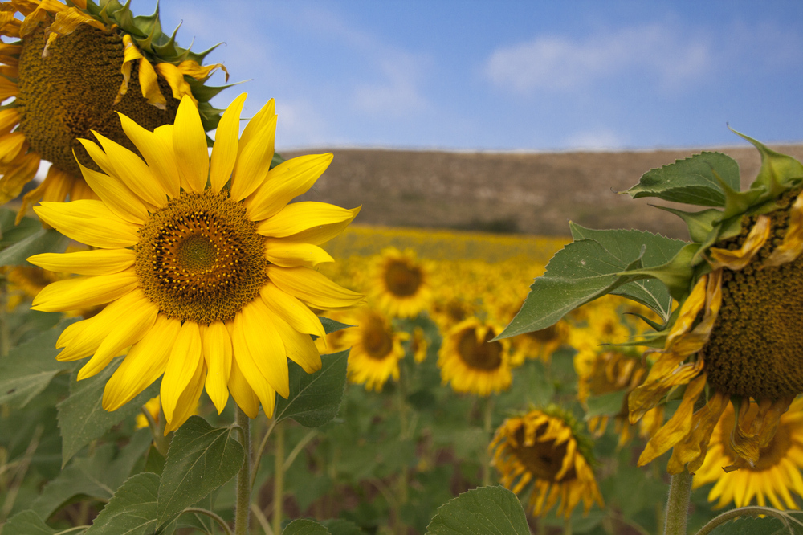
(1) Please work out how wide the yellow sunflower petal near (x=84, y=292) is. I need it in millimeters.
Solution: 19
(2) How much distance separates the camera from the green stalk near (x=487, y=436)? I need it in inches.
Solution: 43.1
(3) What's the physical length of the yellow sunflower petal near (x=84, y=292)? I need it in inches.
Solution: 2.7
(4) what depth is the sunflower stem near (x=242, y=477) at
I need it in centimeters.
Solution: 43.5
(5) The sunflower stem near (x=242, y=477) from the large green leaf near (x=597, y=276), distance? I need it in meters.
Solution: 0.273
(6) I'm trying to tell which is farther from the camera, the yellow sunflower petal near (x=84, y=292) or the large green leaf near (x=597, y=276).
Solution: yellow sunflower petal
